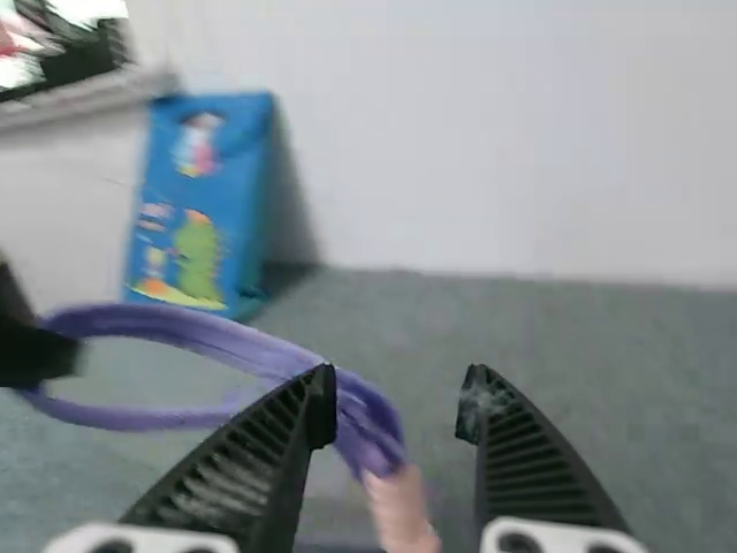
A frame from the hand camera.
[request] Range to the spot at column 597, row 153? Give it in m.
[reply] 0.431 m
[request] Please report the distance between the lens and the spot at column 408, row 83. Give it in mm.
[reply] 484 mm
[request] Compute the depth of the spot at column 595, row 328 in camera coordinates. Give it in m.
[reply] 0.436 m
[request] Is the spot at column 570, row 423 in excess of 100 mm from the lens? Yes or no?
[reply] yes
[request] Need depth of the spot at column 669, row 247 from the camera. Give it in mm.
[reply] 440 mm
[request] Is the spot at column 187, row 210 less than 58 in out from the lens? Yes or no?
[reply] yes
